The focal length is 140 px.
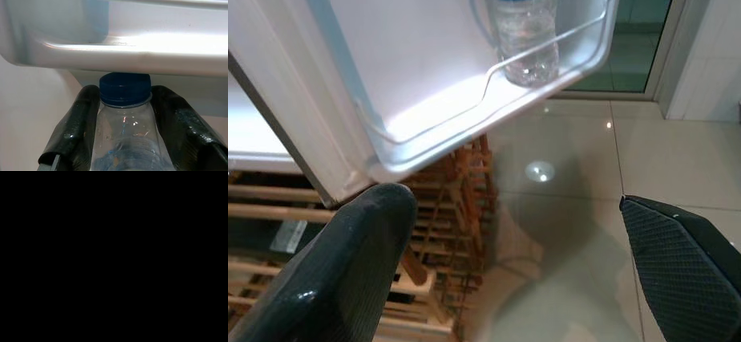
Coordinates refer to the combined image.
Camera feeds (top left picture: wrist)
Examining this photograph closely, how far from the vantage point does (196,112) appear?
0.209 feet

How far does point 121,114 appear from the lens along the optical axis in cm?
8.1

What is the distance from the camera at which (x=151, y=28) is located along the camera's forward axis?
103 mm

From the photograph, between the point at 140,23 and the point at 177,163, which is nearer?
the point at 177,163

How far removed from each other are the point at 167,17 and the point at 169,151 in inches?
3.38

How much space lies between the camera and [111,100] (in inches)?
3.04

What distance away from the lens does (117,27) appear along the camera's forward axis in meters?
0.103

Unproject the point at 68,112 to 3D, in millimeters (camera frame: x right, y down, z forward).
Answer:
(-22, 13, 66)

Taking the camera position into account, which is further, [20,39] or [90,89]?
[90,89]

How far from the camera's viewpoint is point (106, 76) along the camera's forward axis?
83mm

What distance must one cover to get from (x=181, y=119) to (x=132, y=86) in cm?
2.7

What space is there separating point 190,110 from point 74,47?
5.7cm

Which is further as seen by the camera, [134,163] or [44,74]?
[44,74]

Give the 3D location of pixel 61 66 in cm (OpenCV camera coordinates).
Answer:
(-2.2, -0.7, 5.8)

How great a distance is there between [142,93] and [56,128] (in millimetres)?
45

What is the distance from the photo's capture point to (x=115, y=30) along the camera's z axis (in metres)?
0.103

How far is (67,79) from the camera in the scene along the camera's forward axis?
0.109 metres
